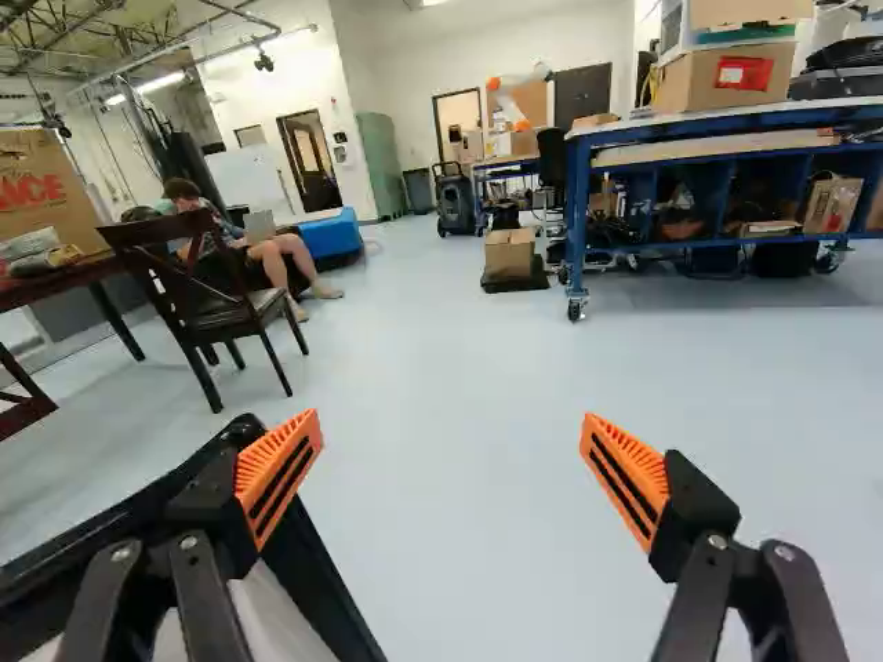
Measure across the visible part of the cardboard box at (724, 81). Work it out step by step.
Real span: about 22.8 cm
Endpoints: (721, 48), (727, 107)
Span in the image = sqrt((727 - 721)^2 + (107 - 48)^2) = 59 px
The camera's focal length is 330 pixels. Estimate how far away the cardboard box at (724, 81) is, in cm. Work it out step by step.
Distance from the camera = focal length * real span / span in the image = 330 * 22.8 / 59 = 127.5 cm
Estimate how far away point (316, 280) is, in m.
2.915
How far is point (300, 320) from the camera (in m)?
2.519
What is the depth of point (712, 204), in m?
1.772
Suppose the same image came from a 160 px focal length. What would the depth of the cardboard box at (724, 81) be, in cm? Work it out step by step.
Distance from the camera = focal length * real span / span in the image = 160 * 22.8 / 59 = 61.8 cm
